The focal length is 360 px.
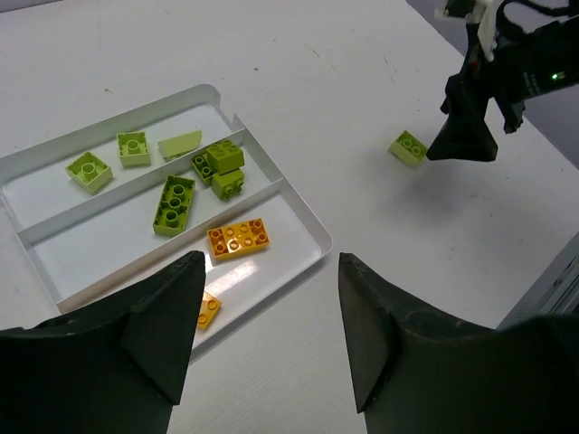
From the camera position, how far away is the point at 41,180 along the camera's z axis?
38.2cm

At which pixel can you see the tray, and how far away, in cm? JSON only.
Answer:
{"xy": [99, 258], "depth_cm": 36.4}

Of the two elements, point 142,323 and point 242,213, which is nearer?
point 142,323

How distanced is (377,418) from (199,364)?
296 mm

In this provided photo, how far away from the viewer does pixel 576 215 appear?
1.830 feet

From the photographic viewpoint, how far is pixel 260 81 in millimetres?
516

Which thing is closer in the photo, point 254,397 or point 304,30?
point 254,397

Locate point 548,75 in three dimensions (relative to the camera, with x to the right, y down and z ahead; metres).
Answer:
(0.238, -0.130, 0.314)

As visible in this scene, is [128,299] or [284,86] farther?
[284,86]

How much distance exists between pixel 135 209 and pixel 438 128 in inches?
18.34

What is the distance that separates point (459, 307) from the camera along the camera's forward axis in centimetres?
44.2

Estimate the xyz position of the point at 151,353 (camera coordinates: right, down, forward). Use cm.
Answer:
(-3.4, 3.5, 9.2)

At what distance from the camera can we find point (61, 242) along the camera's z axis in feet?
1.184

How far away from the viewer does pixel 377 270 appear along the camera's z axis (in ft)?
1.431

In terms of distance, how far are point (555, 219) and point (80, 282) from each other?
0.655 m

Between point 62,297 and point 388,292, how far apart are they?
34.8cm

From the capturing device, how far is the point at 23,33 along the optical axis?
456 millimetres

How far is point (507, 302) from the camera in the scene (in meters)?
0.462
